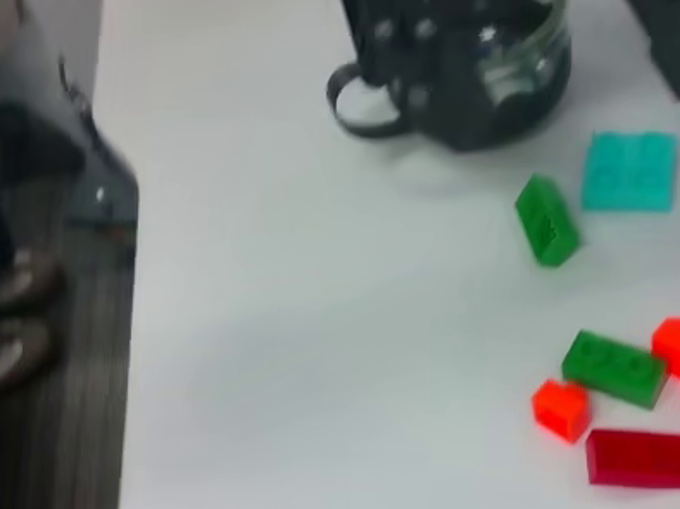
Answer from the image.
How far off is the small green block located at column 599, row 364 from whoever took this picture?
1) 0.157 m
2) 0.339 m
2
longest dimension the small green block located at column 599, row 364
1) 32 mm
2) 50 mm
1
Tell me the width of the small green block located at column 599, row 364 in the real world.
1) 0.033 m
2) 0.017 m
2
